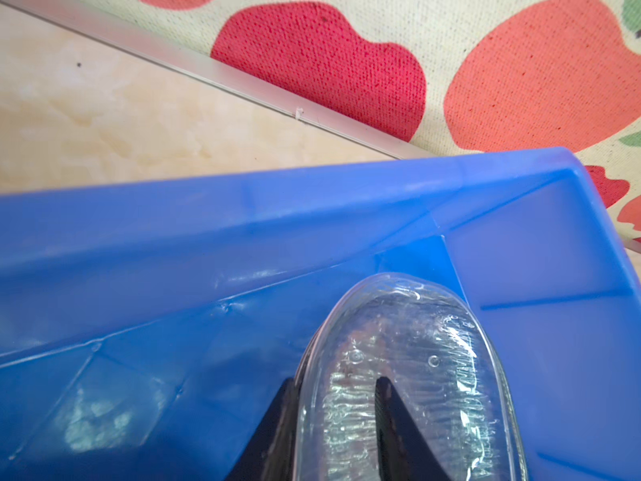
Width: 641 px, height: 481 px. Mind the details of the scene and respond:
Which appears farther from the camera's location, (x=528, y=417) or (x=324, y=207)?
(x=528, y=417)

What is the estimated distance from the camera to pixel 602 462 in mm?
145

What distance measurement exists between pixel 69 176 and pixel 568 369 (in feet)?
0.928

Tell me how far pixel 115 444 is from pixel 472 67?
0.290 m

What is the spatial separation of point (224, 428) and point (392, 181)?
4.83 inches

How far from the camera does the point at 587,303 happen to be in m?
0.138

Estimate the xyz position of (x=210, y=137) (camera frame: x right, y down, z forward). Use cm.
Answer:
(-6.6, -5.8, 16.6)

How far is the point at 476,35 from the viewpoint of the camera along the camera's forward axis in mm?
177

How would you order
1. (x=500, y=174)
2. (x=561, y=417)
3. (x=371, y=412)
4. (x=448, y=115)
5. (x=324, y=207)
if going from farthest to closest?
(x=448, y=115) → (x=561, y=417) → (x=371, y=412) → (x=500, y=174) → (x=324, y=207)

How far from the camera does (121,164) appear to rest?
14.3 cm

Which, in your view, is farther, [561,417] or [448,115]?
[448,115]

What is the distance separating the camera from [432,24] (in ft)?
0.569

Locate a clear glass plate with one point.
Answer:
(416, 333)

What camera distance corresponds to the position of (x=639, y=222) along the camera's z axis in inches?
15.12

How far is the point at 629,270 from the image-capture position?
12.5cm

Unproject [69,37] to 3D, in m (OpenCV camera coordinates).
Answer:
(-0.133, -0.101, 0.150)

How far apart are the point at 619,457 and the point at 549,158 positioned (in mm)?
156

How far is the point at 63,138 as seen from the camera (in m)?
0.137
